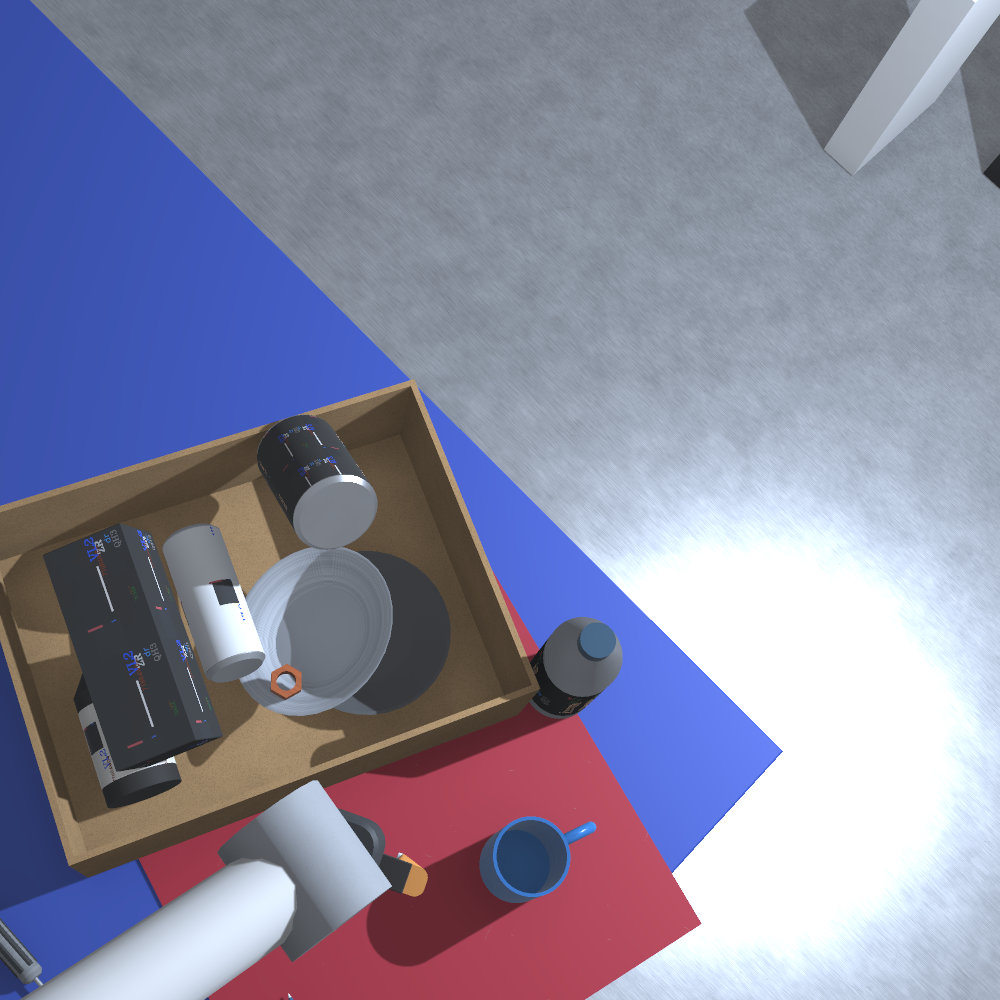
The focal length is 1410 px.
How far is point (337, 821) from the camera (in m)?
0.71
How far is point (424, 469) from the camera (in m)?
1.32
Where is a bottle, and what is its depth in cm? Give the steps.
Location: (575, 666)
Edge pixels: (546, 641), (598, 693)
Span in pixels = sqrt((598 - 546)^2 + (693 - 641)^2) = 74 px
Physical span ≈ 6.2 cm
Depth = focal length * physical span / span in pixels = 1410 * 6.2 / 74 = 118.1 cm
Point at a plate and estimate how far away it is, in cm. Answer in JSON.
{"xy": [318, 628], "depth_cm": 124.6}
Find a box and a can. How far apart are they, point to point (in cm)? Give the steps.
Box: at (132, 646), depth ≈ 111.4 cm
Can: at (213, 603), depth ≈ 120.5 cm
Offset in the image plane ≈ 5.3 cm
Depth offset = 120.5 - 111.4 = 9.1 cm
Distance = sqrt(offset in the image plane^2 + depth offset^2) = sqrt(5.3^2 + 9.1^2) = 10.5 cm
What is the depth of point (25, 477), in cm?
130.5
